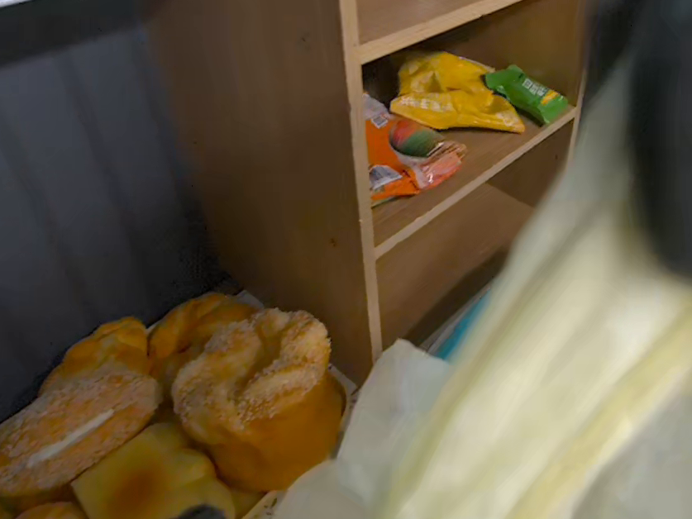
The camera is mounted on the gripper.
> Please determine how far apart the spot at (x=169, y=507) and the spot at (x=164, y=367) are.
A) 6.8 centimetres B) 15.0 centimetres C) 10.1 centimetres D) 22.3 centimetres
B)
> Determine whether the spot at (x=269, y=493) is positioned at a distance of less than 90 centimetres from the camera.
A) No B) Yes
B)
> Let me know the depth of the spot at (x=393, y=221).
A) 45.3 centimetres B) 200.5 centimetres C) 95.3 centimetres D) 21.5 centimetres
A)
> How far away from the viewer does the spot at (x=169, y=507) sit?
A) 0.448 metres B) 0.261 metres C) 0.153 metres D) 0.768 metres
A)
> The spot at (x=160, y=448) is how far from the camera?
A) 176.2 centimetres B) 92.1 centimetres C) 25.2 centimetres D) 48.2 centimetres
D)
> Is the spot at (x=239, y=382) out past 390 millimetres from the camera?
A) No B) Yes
B)
